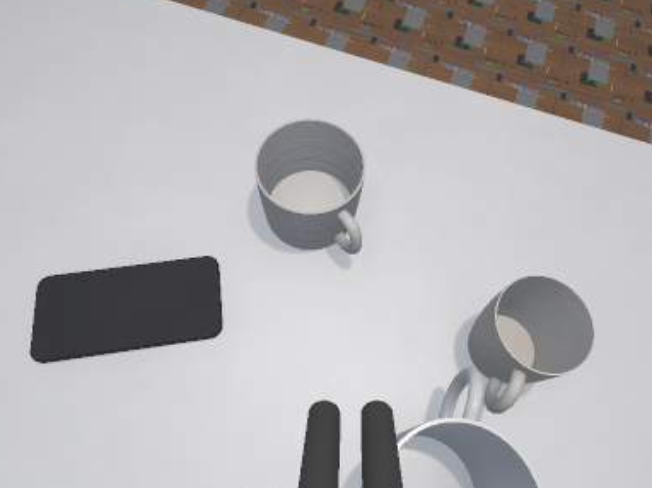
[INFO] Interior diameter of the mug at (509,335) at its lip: 70 mm
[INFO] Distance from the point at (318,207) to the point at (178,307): 155 mm
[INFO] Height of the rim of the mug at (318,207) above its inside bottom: 80 mm
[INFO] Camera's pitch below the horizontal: 68°
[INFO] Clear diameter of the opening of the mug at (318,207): 87 mm
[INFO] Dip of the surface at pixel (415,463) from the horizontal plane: 0°
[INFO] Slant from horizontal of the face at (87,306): 0°
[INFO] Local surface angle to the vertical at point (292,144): 1°
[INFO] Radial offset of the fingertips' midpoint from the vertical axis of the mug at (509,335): 170 mm
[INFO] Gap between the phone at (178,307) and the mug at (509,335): 210 mm
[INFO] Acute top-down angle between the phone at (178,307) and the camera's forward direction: 78°
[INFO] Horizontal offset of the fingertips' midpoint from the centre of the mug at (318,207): 207 mm
